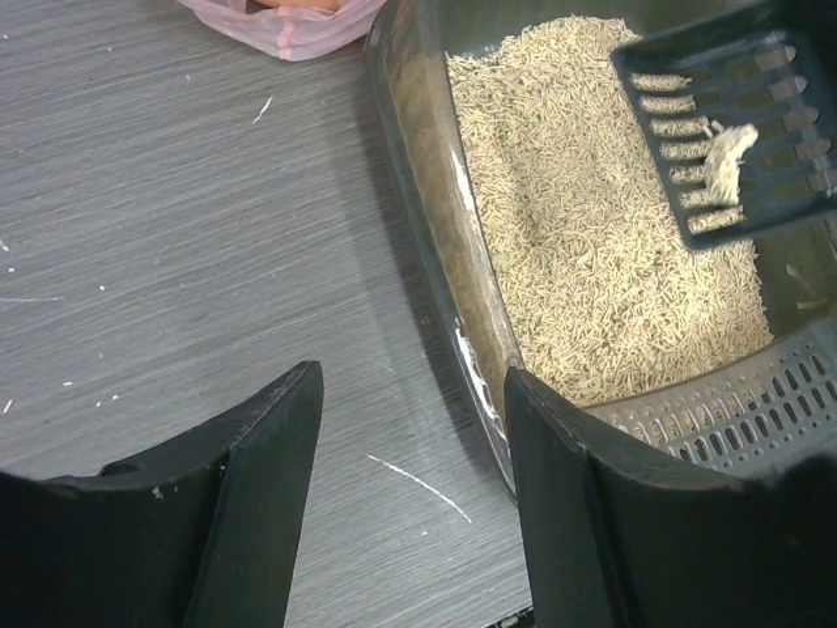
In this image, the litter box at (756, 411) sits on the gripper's right.
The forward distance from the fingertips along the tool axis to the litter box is 59 millimetres.
